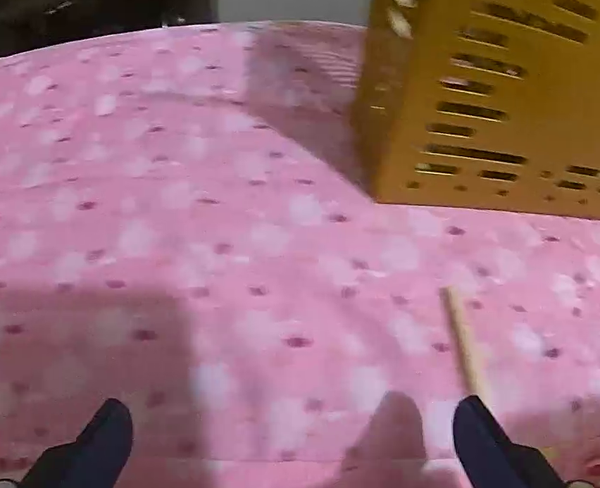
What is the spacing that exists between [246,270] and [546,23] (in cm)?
14.0

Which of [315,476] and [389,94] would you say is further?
[389,94]

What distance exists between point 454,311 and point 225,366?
86 mm

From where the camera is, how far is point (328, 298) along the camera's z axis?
155mm

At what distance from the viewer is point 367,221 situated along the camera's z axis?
179 millimetres

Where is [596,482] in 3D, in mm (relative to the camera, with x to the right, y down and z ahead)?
(112, 85, 115)

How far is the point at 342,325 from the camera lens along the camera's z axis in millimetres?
149

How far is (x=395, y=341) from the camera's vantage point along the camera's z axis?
0.481ft

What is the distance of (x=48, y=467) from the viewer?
71mm

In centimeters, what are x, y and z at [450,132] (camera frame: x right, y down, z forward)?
(5.8, -4.4, 15.7)

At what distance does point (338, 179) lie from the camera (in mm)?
191

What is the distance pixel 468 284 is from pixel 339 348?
0.06 metres

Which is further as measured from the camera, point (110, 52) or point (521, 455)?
point (110, 52)

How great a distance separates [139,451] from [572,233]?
0.695ft

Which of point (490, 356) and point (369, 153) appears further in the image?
point (369, 153)

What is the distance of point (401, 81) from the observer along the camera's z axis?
14.4cm

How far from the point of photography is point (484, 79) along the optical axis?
13.7 cm
